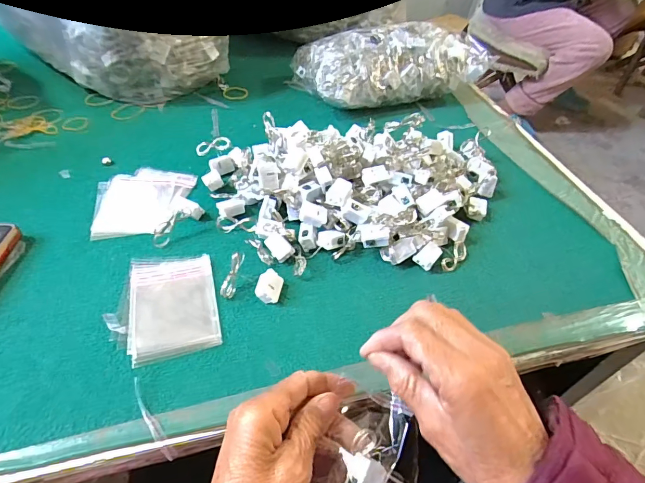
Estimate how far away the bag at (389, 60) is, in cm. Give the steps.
Edges: (292, 78), (487, 52)
Real span ≈ 30.7 cm
Apparent span = √((487 - 292)² + (78 - 52)²) = 197 px
Focal length ≈ 410 px
Depth = focal length × real span / apparent span = 410 × 30.7 / 197 = 63.9 cm
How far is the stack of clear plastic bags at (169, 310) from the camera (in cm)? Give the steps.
Edges: (103, 319), (217, 301)
Real span ≈ 10.1 cm
Apparent span = √((217 - 103)² + (319 - 301)²) = 115 px
Depth = focal length × real span / apparent span = 410 × 10.1 / 115 = 36.0 cm
